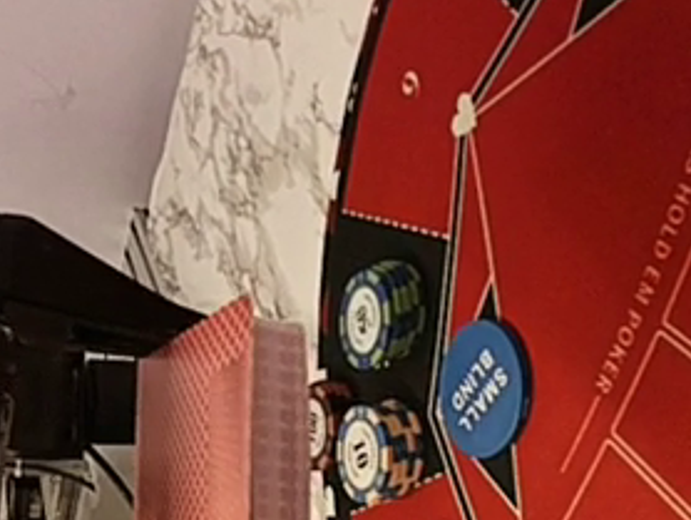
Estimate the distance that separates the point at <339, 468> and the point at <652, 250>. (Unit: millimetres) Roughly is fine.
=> 173 mm
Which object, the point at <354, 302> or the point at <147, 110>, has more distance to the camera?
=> The point at <147, 110>
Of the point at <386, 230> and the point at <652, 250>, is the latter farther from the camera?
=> Nope
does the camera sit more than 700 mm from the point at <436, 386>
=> Nope
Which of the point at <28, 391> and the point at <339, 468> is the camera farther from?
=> The point at <28, 391>
